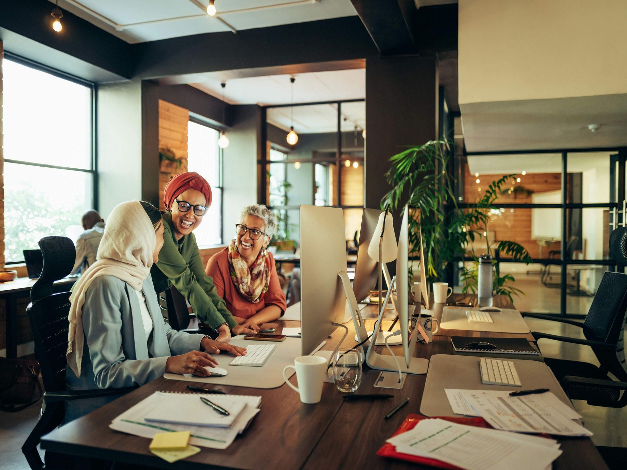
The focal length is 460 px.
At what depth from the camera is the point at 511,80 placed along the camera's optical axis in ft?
12.4

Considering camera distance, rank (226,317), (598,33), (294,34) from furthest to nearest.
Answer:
(294,34), (598,33), (226,317)

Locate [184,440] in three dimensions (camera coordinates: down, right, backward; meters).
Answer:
(0.45, -0.28, -1.01)

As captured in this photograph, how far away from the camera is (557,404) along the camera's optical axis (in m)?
1.26

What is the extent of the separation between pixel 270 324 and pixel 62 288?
2574 mm

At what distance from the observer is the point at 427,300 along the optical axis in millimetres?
2548

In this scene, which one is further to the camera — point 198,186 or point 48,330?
point 198,186

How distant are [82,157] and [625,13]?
17.8ft

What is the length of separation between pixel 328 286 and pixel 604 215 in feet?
19.7

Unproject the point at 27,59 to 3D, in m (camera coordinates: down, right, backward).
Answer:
(-1.75, -2.86, -4.56)

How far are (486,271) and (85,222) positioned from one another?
3.89 meters

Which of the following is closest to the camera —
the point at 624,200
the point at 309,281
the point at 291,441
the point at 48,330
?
the point at 291,441

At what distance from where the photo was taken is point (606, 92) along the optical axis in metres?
3.57

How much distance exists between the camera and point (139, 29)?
15.8 ft

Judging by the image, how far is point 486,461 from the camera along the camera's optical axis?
0.94 metres

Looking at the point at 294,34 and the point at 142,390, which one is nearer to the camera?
the point at 142,390

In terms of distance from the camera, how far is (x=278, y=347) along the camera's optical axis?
6.07ft

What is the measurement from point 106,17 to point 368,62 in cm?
261

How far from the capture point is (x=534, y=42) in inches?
146

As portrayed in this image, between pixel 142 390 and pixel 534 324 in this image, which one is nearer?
pixel 142 390

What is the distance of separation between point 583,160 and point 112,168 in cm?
609

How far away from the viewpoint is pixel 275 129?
8981 mm

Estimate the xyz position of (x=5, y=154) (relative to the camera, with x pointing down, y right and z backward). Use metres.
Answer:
(-0.76, -2.91, -4.31)
